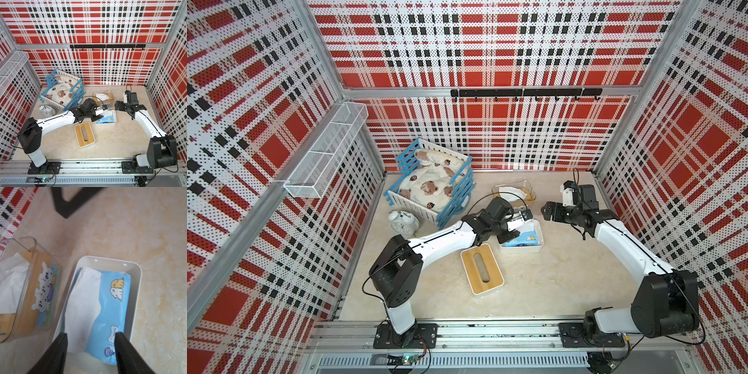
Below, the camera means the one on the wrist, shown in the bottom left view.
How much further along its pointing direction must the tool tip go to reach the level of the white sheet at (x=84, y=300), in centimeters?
To be level with the white sheet at (x=84, y=300), the gripper must still advance 8.1 centimeters.
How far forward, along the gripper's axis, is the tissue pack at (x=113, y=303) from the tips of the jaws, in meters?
The axial distance from the jaws to the tissue pack at (x=113, y=303) is 0.076 meters.
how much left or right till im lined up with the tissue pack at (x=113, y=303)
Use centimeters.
Laterally, the tissue pack at (x=113, y=303) lies away from the gripper tips by 3.9 centimeters right.
